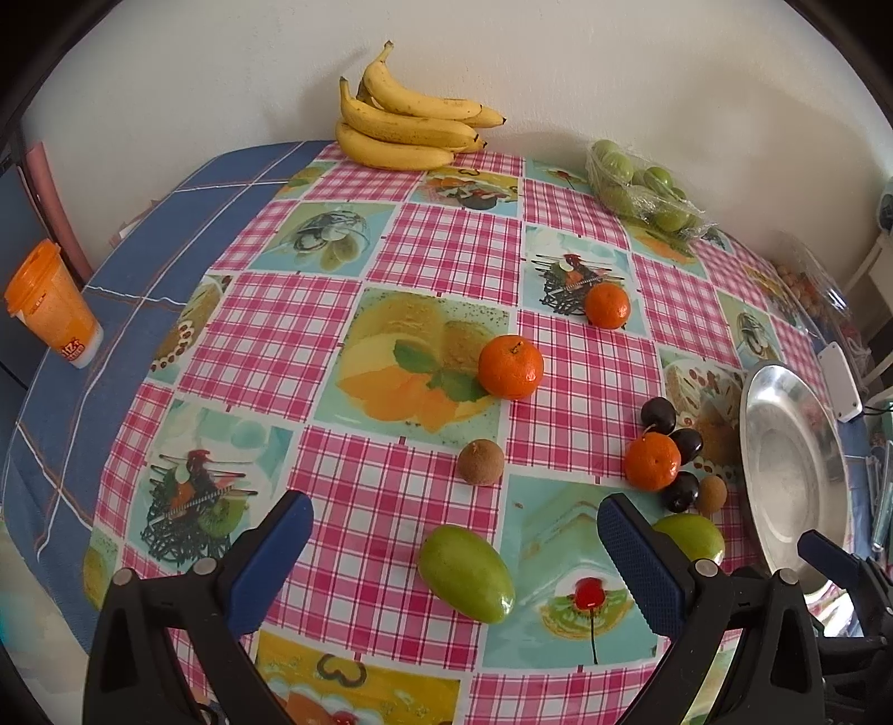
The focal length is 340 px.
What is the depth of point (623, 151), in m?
0.33
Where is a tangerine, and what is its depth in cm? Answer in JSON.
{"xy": [509, 363], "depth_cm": 19.2}
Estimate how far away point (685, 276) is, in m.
0.31
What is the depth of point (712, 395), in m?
0.23
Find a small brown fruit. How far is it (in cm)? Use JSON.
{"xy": [481, 459], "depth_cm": 17.5}
